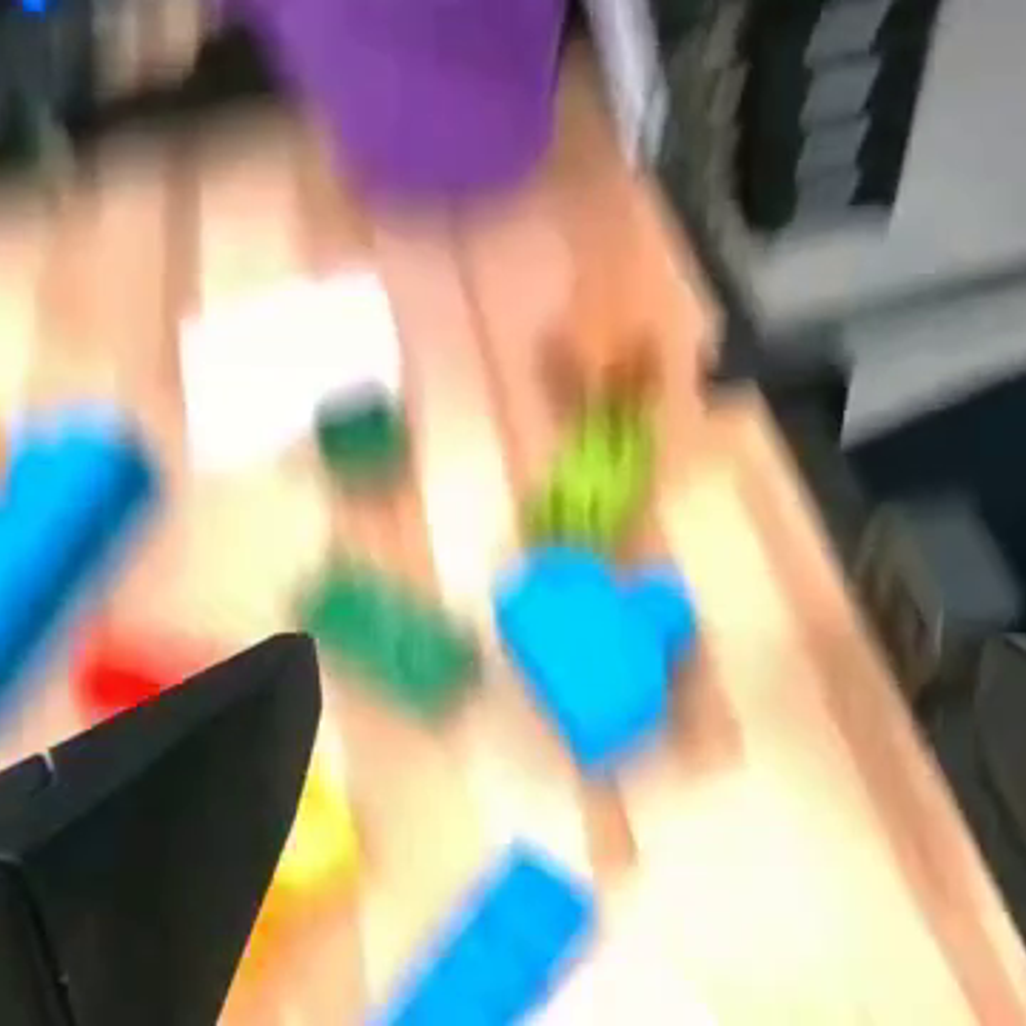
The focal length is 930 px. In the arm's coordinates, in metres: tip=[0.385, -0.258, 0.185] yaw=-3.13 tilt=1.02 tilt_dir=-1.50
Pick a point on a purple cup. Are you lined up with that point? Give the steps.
Purple cup: pixel (420, 75)
Going straight down, the gripper lands at: (683, 1013)
Gap right in the picture ≈ -0.084 m
Gap up in the picture ≈ 0.336 m
Picture right, in the arm's axes = (cos(yaw), sin(yaw)) = (cos(-3.13), sin(-3.13)) = (-1.000, -0.012)
Picture up, in the arm's axes = (-sin(yaw), cos(yaw)) = (0.012, -1.000)
Move = gap right × picture right + gap up × picture up = -0.084 × (-1.000, -0.012) + 0.336 × (0.012, -1.000) = (0.088, -0.335) m
Target = tip + move = (0.385, -0.258) + (0.088, -0.335) = (0.473, -0.593) m
Length of the move = √(0.088² + (-0.335)²) = 0.346 m
Lined up (within 0.02 m)? 0.346 ≥ 0.02, so no
